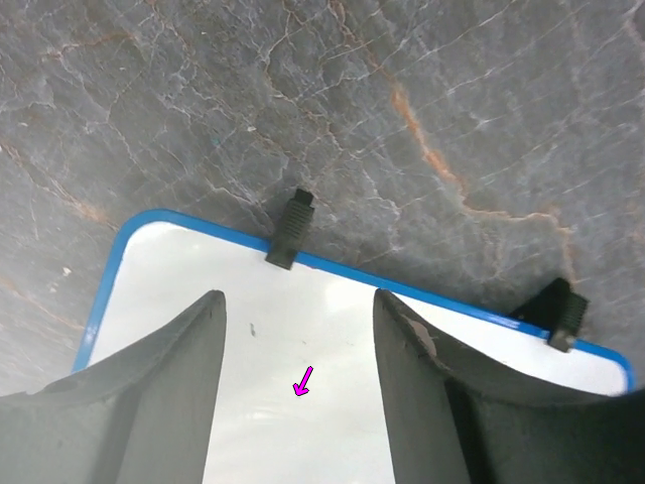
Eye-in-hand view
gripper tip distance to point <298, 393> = 3.8 inches
